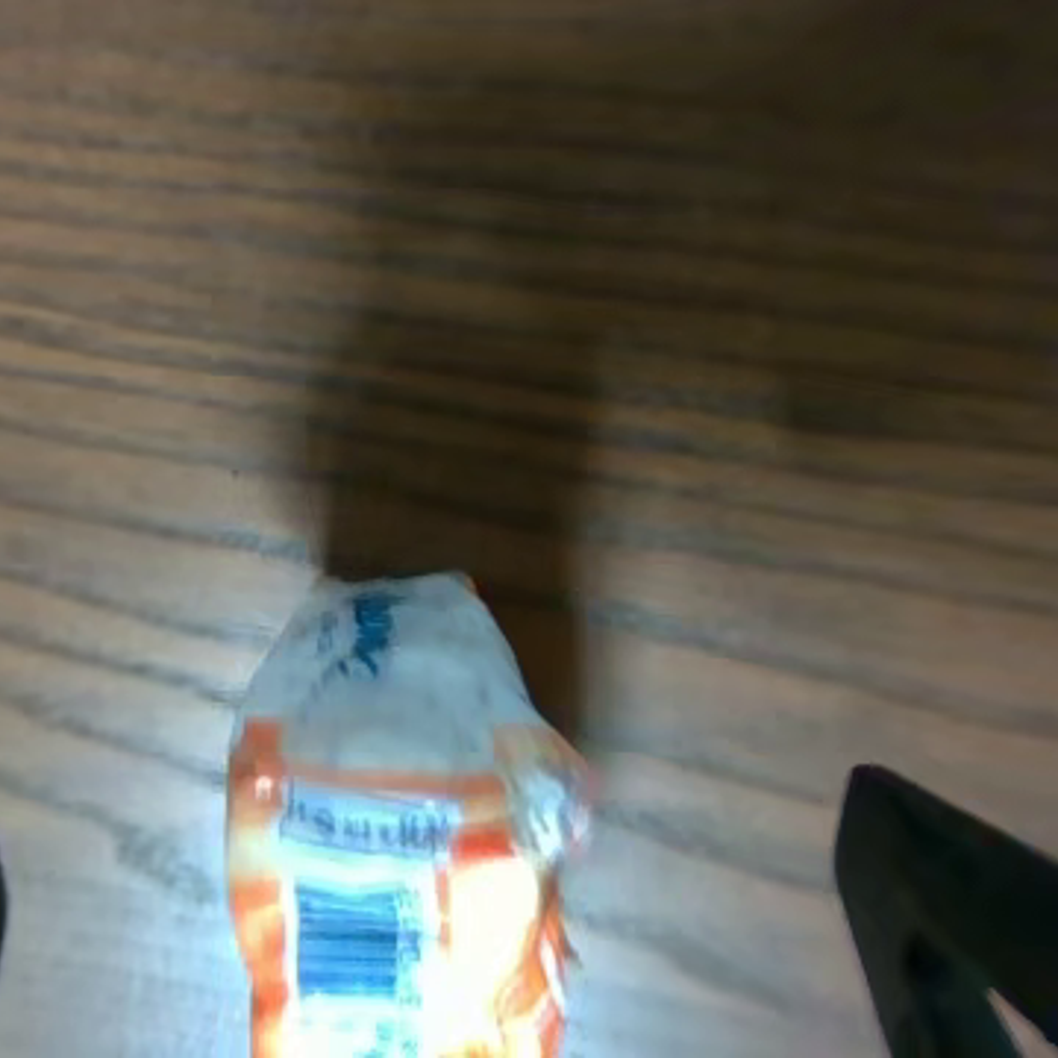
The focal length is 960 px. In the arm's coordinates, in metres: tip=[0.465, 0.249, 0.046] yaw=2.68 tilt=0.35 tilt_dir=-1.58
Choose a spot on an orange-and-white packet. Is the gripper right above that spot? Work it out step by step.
Orange-and-white packet: pixel (409, 783)
Spot straight below the gripper: (389, 875)
Gap right in the picture ≈ 0.002 m
Gap up in the picture ≈ 0.008 m
Picture right, in the arm's axes = (cos(yaw), sin(yaw)) = (cos(2.68), sin(2.68)) = (-0.895, 0.445)
Picture up, in the arm's axes = (-sin(yaw), cos(yaw)) = (-0.445, -0.895)
Move = gap right × picture right + gap up × picture up = 0.002 × (-0.895, 0.445) + 0.008 × (-0.445, -0.895) = (-0.005, -0.006) m
New position = tip + move = (0.465, 0.249) + (-0.005, -0.006) = (0.460, 0.243) m
Distance to move = √((-0.005)² + (-0.006)²) = 0.008 m
Lined up (within 0.02 m)? 0.008 < 0.02, so yes
